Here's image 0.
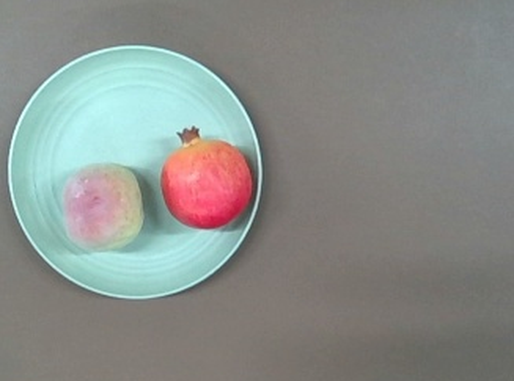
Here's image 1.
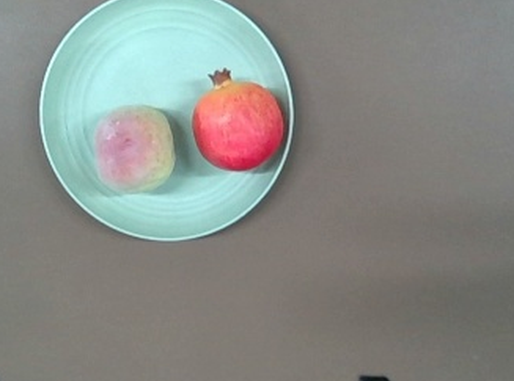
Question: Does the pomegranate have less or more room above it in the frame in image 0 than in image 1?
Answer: More.

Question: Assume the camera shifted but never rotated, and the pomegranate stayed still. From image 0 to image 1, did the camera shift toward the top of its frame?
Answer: No.

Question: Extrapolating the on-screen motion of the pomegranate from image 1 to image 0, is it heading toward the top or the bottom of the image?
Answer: The bottom.

